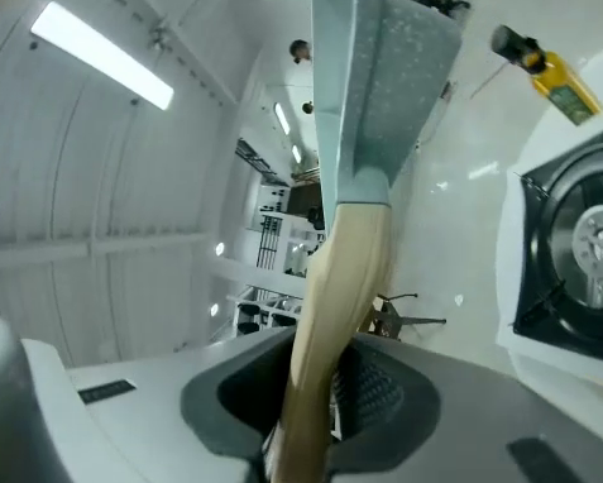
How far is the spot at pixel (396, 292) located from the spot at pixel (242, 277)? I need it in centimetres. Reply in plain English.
About 205 cm.
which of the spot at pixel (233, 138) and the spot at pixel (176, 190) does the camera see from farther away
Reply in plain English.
the spot at pixel (233, 138)
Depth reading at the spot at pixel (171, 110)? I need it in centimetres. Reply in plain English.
About 159 cm.
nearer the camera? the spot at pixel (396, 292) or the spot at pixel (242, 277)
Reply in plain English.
the spot at pixel (396, 292)
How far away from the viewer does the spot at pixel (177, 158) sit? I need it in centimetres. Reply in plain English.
The camera is 192 cm from the spot at pixel (177, 158).
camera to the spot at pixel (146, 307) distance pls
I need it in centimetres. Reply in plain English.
It's about 186 cm away.
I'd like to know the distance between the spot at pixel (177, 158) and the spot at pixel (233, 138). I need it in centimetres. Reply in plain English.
Roughly 92 cm.
